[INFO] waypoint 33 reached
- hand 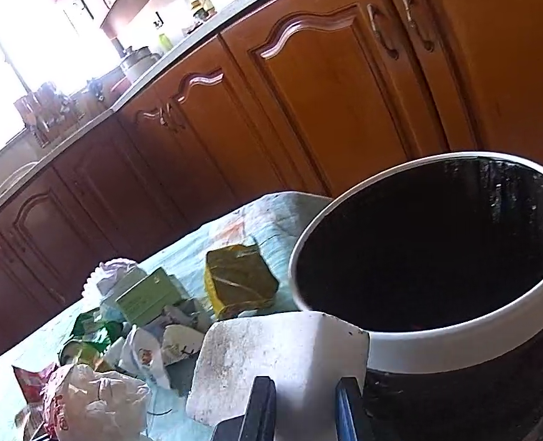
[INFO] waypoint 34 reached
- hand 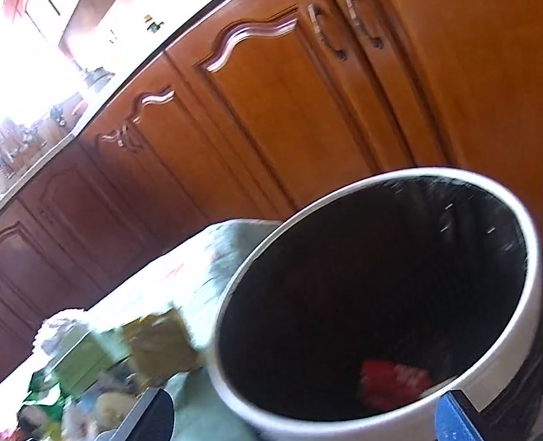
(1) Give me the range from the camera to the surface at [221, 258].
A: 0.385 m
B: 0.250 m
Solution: A: 0.385 m
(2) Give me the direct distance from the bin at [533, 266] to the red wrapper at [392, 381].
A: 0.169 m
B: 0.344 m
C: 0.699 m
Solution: A: 0.169 m
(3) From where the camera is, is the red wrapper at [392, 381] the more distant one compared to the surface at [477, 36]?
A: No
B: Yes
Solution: A: No
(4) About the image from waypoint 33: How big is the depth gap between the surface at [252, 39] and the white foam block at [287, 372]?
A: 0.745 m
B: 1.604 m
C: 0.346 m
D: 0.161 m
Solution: A: 0.745 m
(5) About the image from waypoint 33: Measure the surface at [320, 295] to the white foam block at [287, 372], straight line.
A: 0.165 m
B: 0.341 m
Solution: A: 0.165 m
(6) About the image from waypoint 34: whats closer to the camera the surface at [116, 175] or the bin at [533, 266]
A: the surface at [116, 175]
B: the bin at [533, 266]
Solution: B: the bin at [533, 266]
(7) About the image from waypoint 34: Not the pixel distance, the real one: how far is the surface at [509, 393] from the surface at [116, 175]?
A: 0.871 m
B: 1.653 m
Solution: B: 1.653 m
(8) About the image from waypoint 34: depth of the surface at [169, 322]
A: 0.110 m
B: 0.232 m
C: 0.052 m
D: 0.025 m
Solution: B: 0.232 m
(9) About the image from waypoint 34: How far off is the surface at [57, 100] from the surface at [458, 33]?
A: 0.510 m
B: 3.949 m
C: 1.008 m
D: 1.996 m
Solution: D: 1.996 m
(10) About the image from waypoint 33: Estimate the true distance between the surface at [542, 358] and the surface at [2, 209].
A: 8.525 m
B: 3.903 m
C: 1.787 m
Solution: C: 1.787 m
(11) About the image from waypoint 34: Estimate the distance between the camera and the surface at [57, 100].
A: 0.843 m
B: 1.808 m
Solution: B: 1.808 m
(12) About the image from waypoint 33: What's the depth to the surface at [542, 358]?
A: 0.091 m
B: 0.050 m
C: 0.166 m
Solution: C: 0.166 m
